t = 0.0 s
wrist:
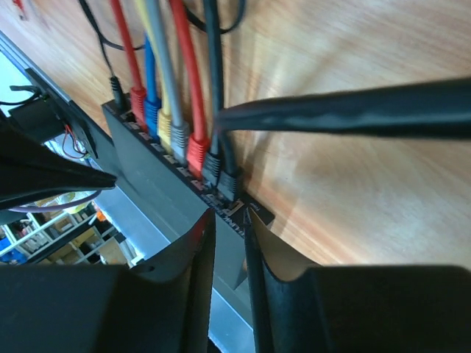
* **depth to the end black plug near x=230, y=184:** 159 millimetres
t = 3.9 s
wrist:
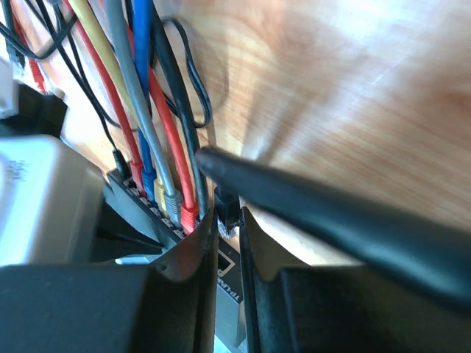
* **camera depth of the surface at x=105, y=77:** 168 millimetres
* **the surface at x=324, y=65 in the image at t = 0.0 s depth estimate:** 97 millimetres
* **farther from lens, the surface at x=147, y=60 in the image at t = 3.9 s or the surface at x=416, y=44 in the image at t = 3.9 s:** the surface at x=147, y=60 in the image at t = 3.9 s
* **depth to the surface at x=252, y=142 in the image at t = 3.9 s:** 118 millimetres
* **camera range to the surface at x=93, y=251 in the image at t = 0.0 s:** 3976 millimetres
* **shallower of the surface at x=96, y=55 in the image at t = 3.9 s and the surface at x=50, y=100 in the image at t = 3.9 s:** the surface at x=50, y=100 in the image at t = 3.9 s
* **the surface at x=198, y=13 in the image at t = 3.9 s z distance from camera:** 102 millimetres
